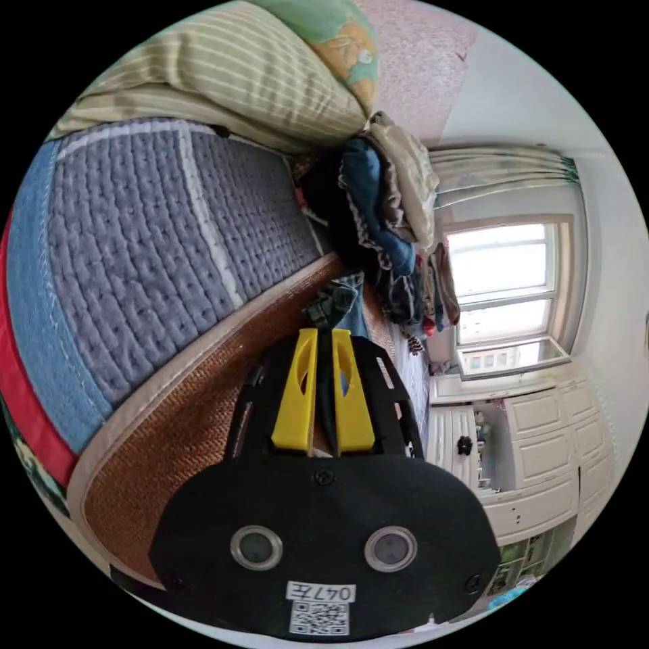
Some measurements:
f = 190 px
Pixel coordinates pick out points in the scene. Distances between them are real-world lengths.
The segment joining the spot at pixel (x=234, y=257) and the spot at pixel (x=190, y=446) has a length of one hundred ninety-four millimetres.
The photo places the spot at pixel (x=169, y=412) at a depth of one hundred twelve millimetres.
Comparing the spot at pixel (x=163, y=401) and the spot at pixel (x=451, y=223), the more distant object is the spot at pixel (x=451, y=223).
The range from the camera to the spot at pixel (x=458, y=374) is two thousand seven hundred forty millimetres.
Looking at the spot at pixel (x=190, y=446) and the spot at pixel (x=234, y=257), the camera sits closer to the spot at pixel (x=190, y=446).
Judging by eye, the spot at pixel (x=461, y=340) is three thousand eighty-seven millimetres from the camera.
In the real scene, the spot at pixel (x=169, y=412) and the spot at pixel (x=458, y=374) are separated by three thousand six hundred five millimetres, point to point.
